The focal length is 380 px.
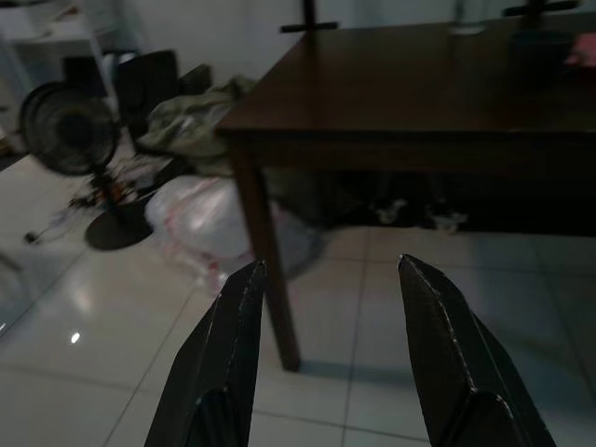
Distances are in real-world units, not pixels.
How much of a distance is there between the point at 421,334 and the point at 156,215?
127.1 centimetres

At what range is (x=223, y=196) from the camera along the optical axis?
1.150 metres

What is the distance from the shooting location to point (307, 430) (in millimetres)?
912

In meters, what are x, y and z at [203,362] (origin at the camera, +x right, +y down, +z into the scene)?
(-0.018, 0.026, 0.070)

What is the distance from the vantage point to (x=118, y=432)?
0.956 metres

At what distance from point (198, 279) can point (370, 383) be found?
0.643 m

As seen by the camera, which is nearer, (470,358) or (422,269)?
(470,358)

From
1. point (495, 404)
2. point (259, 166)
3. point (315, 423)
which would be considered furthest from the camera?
point (315, 423)

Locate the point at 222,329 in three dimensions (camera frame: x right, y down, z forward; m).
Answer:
(-0.017, 0.023, 0.080)

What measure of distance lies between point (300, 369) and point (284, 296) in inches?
11.86

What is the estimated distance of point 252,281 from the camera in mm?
102

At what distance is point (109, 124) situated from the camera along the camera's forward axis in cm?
134.1

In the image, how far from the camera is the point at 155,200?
129.3cm

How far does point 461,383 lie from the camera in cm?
7.2

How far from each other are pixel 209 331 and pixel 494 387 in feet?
0.181

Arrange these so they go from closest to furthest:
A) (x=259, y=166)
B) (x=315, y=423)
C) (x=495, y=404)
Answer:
(x=495, y=404)
(x=259, y=166)
(x=315, y=423)

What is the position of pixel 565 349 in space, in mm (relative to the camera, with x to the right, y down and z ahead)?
(703, 344, 1008)

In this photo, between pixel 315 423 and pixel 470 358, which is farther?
pixel 315 423

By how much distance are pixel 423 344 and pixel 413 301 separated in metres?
0.013

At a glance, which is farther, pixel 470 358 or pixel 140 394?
pixel 140 394

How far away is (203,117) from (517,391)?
1.429m

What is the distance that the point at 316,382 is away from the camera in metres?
1.007

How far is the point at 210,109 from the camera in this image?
4.830 feet
